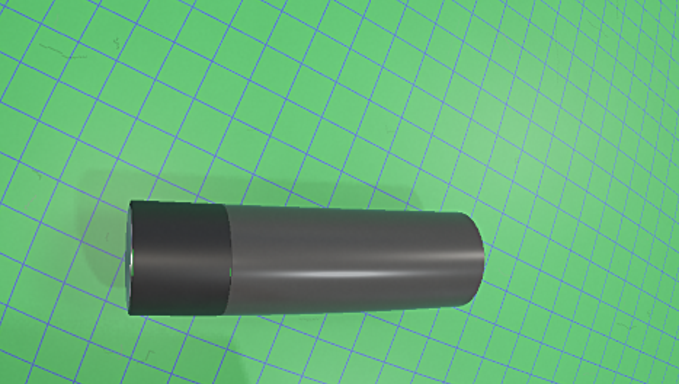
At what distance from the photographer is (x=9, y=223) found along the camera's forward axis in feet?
0.34

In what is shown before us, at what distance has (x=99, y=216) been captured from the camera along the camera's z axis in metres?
0.11

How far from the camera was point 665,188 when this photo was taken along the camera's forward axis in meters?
0.18

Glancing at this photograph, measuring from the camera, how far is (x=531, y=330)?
15.1 centimetres

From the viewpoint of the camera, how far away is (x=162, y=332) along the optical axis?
0.375 ft
